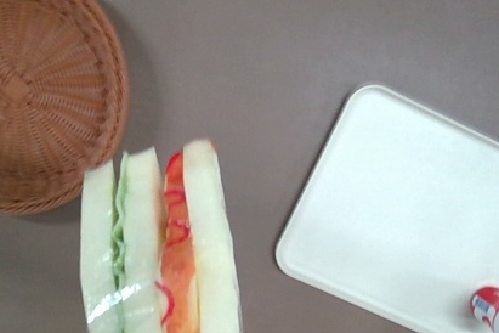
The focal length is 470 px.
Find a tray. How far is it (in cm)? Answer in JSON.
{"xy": [419, 212], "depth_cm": 61.3}
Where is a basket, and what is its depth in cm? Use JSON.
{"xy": [4, 86], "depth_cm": 57.2}
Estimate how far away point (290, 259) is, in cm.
62.8
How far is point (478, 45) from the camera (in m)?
0.575
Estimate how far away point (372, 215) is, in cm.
61.5
